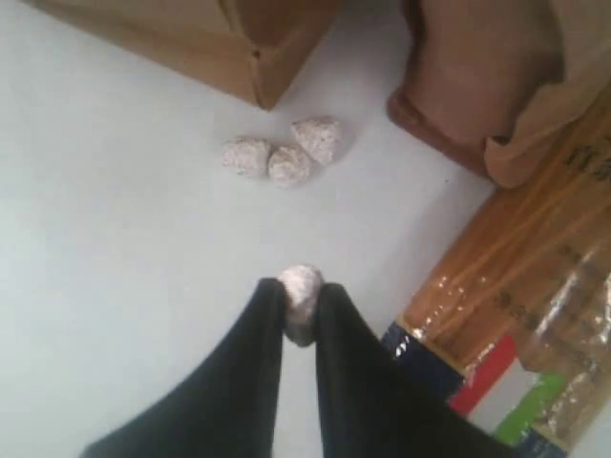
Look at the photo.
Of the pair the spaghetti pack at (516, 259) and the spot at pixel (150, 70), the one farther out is the spot at pixel (150, 70).
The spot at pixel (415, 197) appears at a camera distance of 0.20 meters.
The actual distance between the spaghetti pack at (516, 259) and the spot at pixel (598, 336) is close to 0.04 meters.
